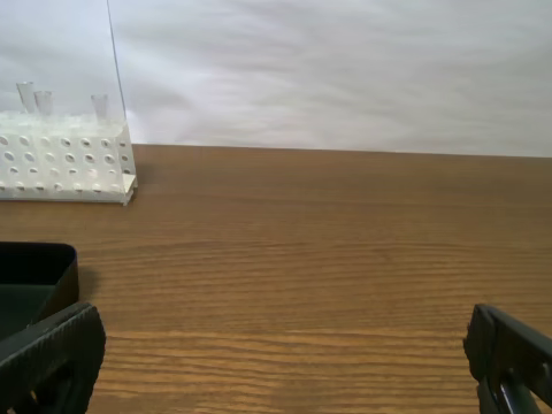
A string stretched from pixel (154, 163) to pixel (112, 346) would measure 32.9 cm.
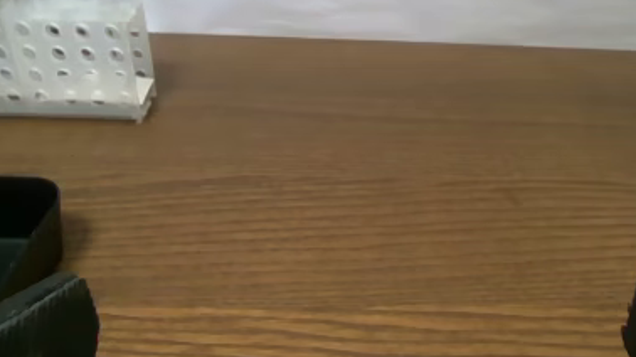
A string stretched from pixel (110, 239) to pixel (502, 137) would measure 31.6 cm.
